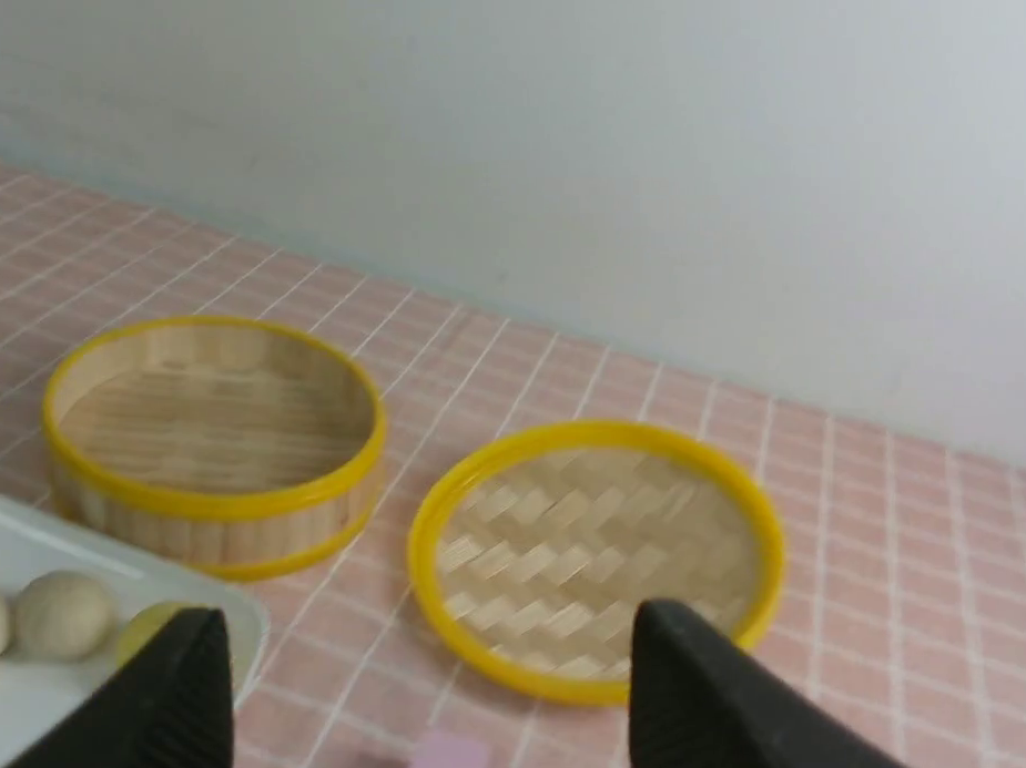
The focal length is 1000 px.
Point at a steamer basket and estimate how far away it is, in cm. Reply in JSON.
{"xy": [216, 422], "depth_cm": 71.7}
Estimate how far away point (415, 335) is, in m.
0.905
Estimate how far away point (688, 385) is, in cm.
88.7
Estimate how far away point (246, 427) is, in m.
0.719
